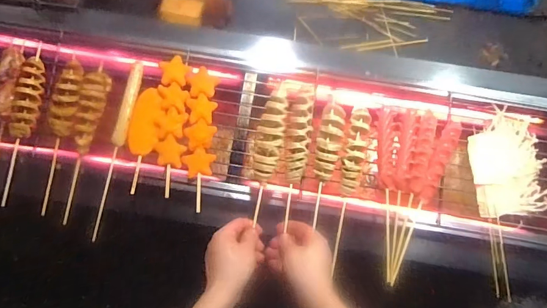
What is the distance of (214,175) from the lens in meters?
0.660

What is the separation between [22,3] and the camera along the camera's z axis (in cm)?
65.5

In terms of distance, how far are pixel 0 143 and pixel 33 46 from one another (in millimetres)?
188

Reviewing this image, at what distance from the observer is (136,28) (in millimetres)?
803

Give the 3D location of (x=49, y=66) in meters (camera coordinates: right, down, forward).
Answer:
(-0.407, -0.158, 0.667)

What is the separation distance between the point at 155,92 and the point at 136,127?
70 millimetres

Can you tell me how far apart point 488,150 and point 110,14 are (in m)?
0.746

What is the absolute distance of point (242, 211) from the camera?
666 mm

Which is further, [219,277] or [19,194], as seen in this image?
[19,194]

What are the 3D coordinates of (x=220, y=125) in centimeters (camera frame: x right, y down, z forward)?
(-9.4, -5.0, 66.1)

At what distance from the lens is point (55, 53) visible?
2.184 ft

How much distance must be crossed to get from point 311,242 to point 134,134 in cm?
34.9

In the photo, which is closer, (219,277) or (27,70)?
(219,277)

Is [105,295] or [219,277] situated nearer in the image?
[219,277]

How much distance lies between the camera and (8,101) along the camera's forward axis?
0.638 metres

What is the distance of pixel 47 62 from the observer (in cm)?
66.8

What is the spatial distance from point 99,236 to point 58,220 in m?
0.082

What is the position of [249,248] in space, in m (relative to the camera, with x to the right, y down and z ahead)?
(-0.038, 0.140, 0.573)

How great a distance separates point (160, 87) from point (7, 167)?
1.003ft

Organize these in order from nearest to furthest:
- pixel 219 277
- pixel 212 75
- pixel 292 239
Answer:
pixel 219 277
pixel 292 239
pixel 212 75

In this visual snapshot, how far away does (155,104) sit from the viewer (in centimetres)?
65.7

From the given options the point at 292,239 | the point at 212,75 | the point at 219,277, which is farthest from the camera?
the point at 212,75

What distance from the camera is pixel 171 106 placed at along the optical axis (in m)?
0.658
